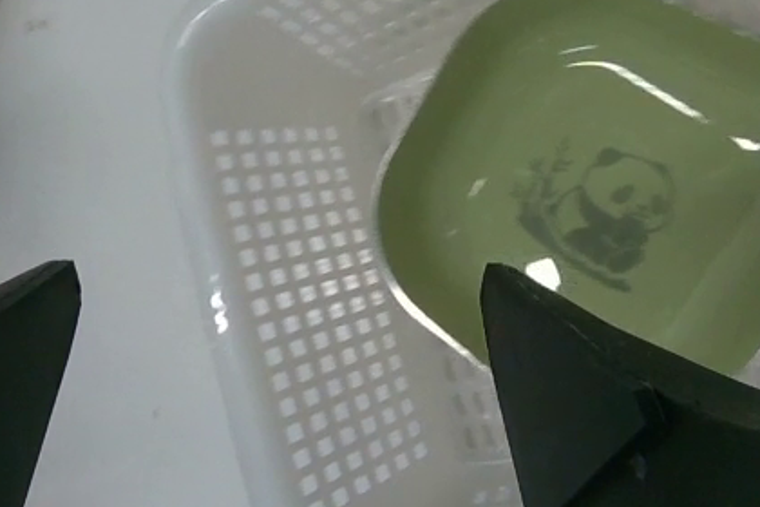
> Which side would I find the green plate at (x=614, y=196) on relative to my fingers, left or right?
Right
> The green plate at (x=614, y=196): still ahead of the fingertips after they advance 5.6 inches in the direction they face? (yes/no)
No
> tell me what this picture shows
a close view of a gripper's dark fingers around the edge of a white perforated basket holding a green dish with a panda on it.
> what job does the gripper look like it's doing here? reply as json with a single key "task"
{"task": "picking up a dish from a basket or placing it in one"}
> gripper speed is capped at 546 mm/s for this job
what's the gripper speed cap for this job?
the gripper speed is capped at 546 mm/s.
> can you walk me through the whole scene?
a wrist camera looks down at a translucent white plastic basket with square holes, sitting on a pale surface. a shiny green dish with rounded corners and a panda picture rests in the basket. two dark gripper fingers poke in from the left and the lower right.
